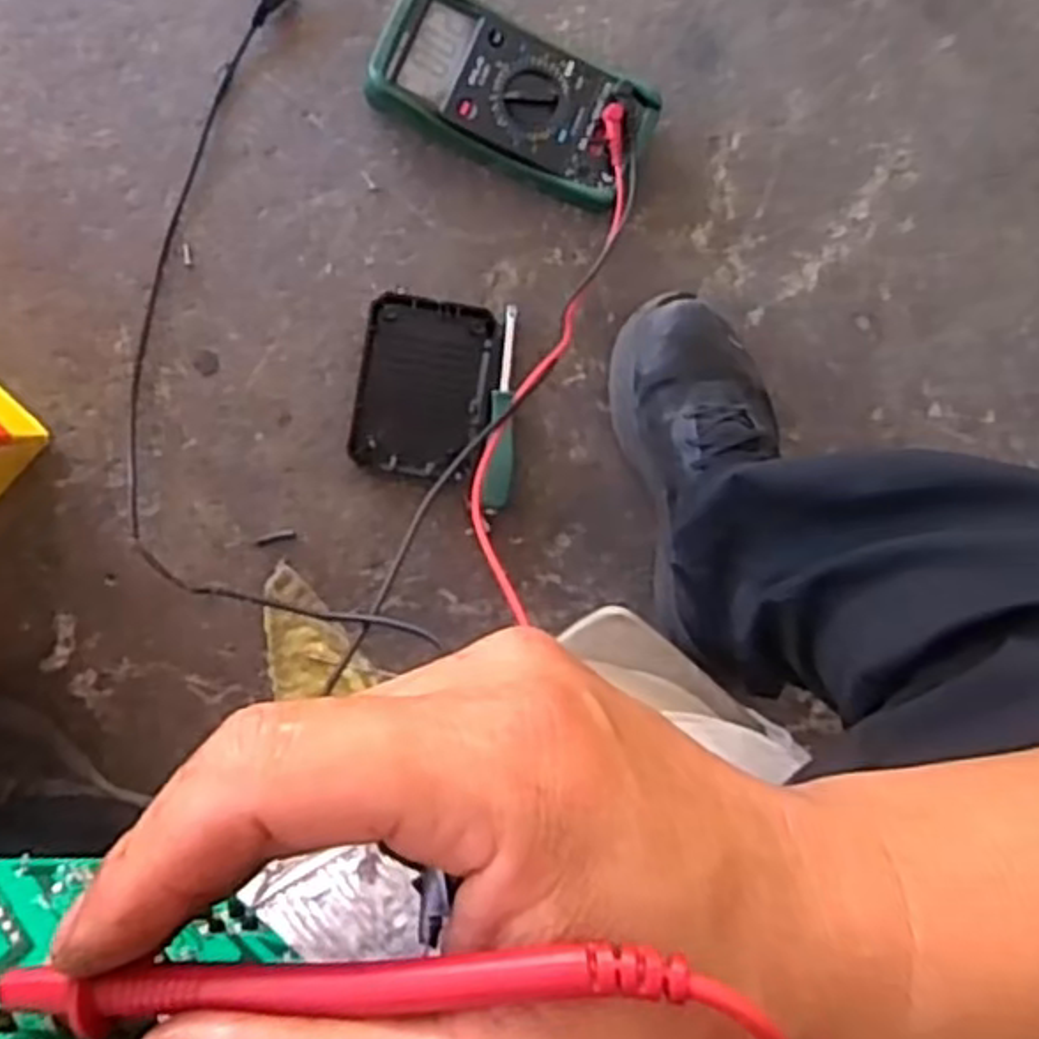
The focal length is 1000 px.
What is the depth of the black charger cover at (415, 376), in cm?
73.0
